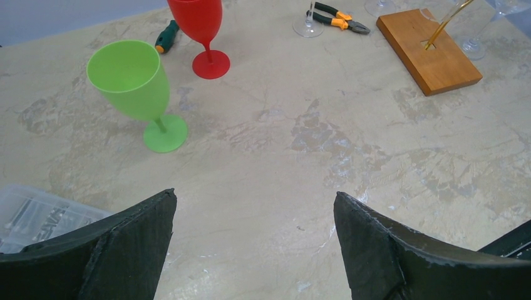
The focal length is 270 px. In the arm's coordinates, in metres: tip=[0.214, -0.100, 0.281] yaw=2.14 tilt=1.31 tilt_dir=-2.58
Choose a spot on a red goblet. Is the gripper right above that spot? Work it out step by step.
Red goblet: pixel (198, 14)
Spot straight below the gripper: (258, 252)
Offset right in the image ≈ -0.092 m
Offset up in the image ≈ 0.311 m
Image right, in the arm's axes = (cos(yaw), sin(yaw)) = (cos(2.14), sin(2.14)) = (-0.539, 0.842)
Image up, in the arm's axes = (-sin(yaw), cos(yaw)) = (-0.842, -0.539)
Move = offset right × image right + offset up × image up = -0.092 × (-0.539, 0.842) + 0.311 × (-0.842, -0.539) = (-0.212, -0.245) m
Goal = tip + move = (0.214, -0.100) + (-0.212, -0.245) = (0.002, -0.345) m
Distance to move = √((-0.212)² + (-0.245)²) = 0.324 m
Lined up (within 0.02 m)? 0.324 ≥ 0.02, so no
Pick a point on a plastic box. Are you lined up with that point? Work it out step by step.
Plastic box: pixel (41, 215)
Spot straight below the gripper: (258, 252)
Offset right in the image ≈ -0.300 m
Offset up in the image ≈ 0.043 m
Image right, in the arm's axes = (cos(yaw), sin(yaw)) = (cos(2.14), sin(2.14)) = (-0.539, 0.842)
Image up, in the arm's axes = (-sin(yaw), cos(yaw)) = (-0.842, -0.539)
Move = offset right × image right + offset up × image up = -0.300 × (-0.539, 0.842) + 0.043 × (-0.842, -0.539) = (0.125, -0.276) m
Goal = tip + move = (0.214, -0.100) + (0.125, -0.276) = (0.339, -0.376) m
Distance to move = √(0.125² + (-0.276)²) = 0.303 m
Lined up (within 0.02 m)? 0.303 ≥ 0.02, so no
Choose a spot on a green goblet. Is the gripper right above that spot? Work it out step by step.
Green goblet: pixel (126, 73)
Spot straight below the gripper: (258, 252)
Offset right in the image ≈ -0.182 m
Offset up in the image ≈ 0.214 m
Image right, in the arm's axes = (cos(yaw), sin(yaw)) = (cos(2.14), sin(2.14)) = (-0.539, 0.842)
Image up, in the arm's axes = (-sin(yaw), cos(yaw)) = (-0.842, -0.539)
Move = offset right × image right + offset up × image up = -0.182 × (-0.539, 0.842) + 0.214 × (-0.842, -0.539) = (-0.082, -0.269) m
Goal = tip + move = (0.214, -0.100) + (-0.082, -0.269) = (0.132, -0.369) m
Distance to move = √((-0.082)² + (-0.269)²) = 0.281 m
Lined up (within 0.02 m)? 0.281 ≥ 0.02, so no
